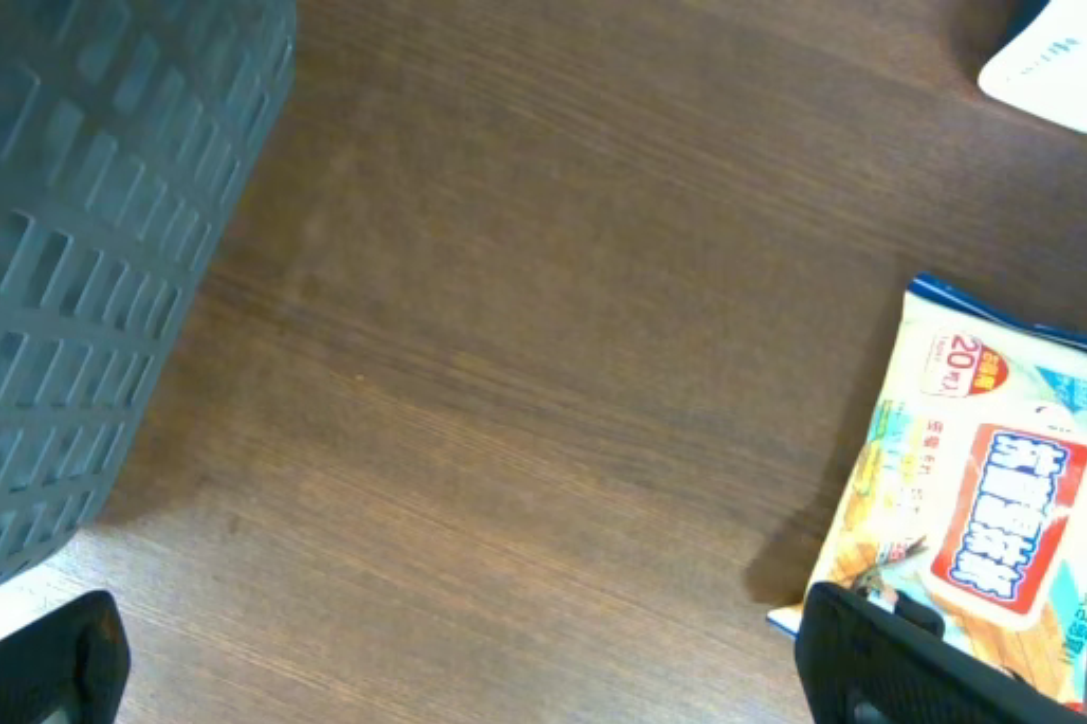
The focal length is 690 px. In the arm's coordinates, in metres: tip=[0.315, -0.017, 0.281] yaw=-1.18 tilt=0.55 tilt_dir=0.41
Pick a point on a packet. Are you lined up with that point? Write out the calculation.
Packet: pixel (980, 532)
Going straight down, the gripper lands at: (468, 491)
Gap right in the image ≈ 0.269 m
Gap up in the image ≈ -0.017 m
Image right, in the arm's axes = (cos(yaw), sin(yaw)) = (cos(-1.18), sin(-1.18)) = (0.381, -0.925)
Image up, in the arm's axes = (-sin(yaw), cos(yaw)) = (0.925, 0.381)
Move = gap right · image right + gap up · image up = 0.269 · (0.381, -0.925) + (-0.017) · (0.925, 0.381) = (0.087, -0.255) m
Target = tip + move = (0.315, -0.017) + (0.087, -0.255) = (0.402, -0.272) m
Length of the move = √(0.087² + (-0.255)²) = 0.269 m
Lined up (within 0.02 m)? 0.269 ≥ 0.02, so no
